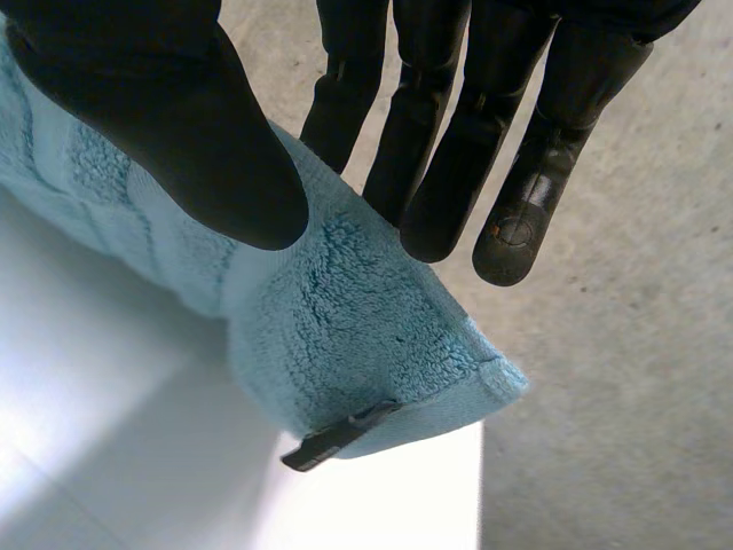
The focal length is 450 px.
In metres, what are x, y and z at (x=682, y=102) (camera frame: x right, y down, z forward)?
(0.403, -0.213, 0.564)

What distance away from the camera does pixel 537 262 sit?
2.217ft

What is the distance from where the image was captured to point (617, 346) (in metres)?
0.686

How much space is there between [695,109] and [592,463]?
56.9 cm

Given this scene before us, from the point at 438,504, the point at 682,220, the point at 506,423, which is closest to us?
the point at 438,504

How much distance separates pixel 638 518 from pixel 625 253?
0.485 m

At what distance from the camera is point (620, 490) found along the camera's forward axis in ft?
2.514

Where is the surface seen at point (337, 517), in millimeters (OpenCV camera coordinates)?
(-21, 204, 372)

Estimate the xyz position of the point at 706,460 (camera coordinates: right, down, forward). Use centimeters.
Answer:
(54.4, 29.9, 70.8)

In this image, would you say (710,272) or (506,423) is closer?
(710,272)

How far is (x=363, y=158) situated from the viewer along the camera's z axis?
69.3 centimetres

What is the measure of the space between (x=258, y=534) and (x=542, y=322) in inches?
20.99

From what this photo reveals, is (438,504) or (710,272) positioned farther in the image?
(710,272)

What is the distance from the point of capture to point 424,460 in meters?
0.488

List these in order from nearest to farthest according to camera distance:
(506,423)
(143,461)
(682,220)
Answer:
1. (143,461)
2. (682,220)
3. (506,423)

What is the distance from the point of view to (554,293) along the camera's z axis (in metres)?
0.685

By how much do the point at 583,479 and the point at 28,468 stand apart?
81.7 centimetres

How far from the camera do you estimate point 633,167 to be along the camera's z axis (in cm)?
60.1

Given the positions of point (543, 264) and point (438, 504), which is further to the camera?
point (543, 264)

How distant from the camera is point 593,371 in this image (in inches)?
27.89

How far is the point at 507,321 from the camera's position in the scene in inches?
28.27

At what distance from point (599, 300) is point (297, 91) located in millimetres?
554

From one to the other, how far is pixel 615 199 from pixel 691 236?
4.39 inches
